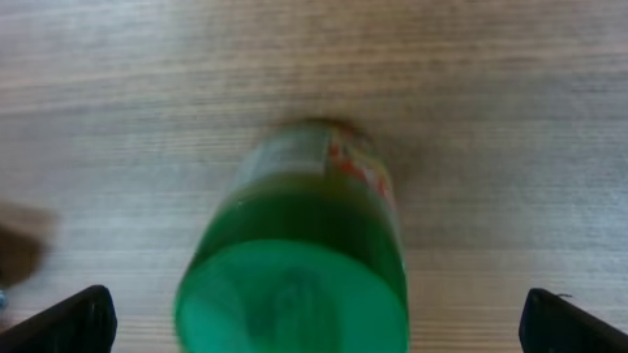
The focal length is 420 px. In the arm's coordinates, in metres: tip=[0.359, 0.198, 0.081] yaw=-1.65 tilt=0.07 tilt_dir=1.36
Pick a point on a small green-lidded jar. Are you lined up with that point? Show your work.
Small green-lidded jar: at (291, 310)
Going straight down, the gripper lands at: (318, 293)
Error right in the picture ≈ -0.007 m
Error up in the picture ≈ -0.005 m
Picture right, in the arm's axes = (cos(yaw), sin(yaw)) = (cos(-1.65), sin(-1.65)) = (-0.079, -0.997)
Picture up, in the arm's axes = (-sin(yaw), cos(yaw)) = (0.997, -0.079)
Move = error right × picture right + error up × picture up = -0.007 × (-0.079, -0.997) + (-0.005) × (0.997, -0.079) = (-0.004, 0.007) m
Goal = tip + move = (0.359, 0.198) + (-0.004, 0.007) = (0.355, 0.205) m
Distance to move = √((-0.004)² + 0.007²) = 0.008 m
Lined up (within 0.02 m)? 0.008 < 0.02, so yes
